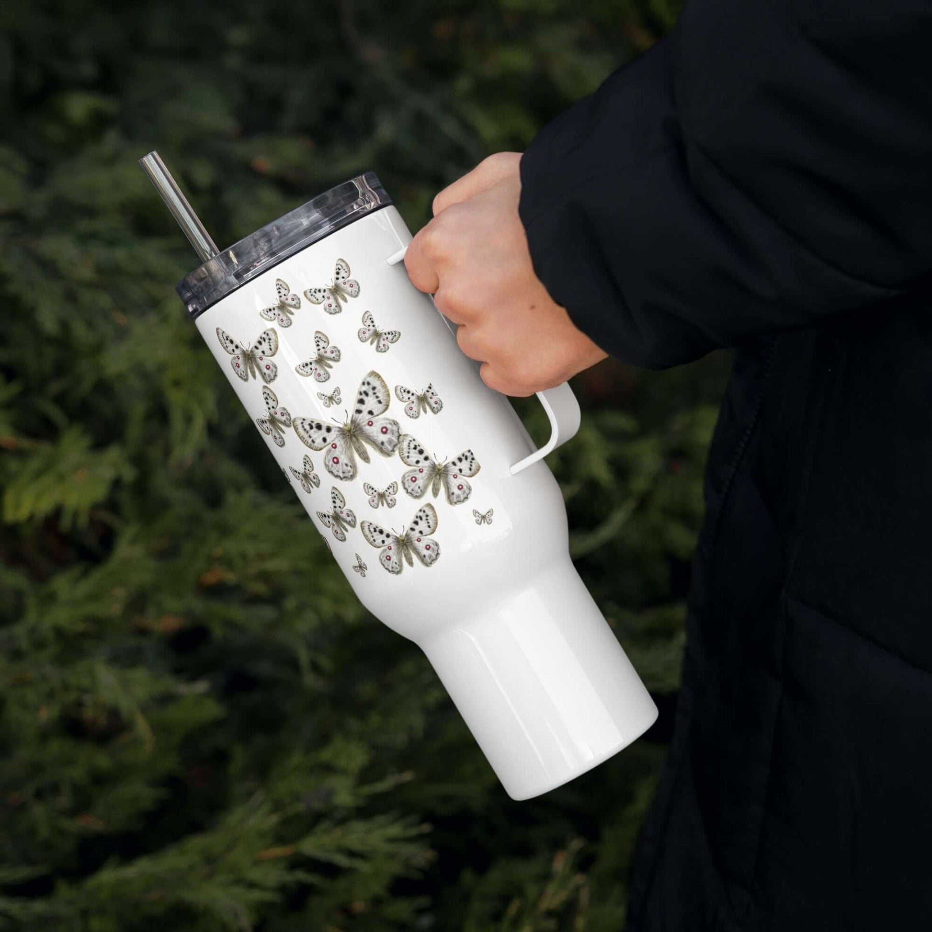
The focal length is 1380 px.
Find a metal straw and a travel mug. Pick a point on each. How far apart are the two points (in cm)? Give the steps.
Metal straw: at (179, 206), depth: about 59.5 cm
Travel mug: at (419, 480), depth: about 57.0 cm
Offset in the image plane: about 15.7 cm
Depth offset = 59.5 - 57.0 = 2.5 cm
Straight-line distance = sqrt(offset in the image plane^2 + depth offset^2) = sqrt(15.7^2 + 2.5^2) = 15.9 cm
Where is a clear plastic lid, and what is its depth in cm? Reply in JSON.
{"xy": [279, 241], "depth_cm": 56.0}
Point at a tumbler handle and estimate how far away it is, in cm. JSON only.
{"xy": [550, 403], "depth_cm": 58.1}
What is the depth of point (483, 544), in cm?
57.5
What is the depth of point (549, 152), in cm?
51.5
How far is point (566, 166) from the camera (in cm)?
50.7
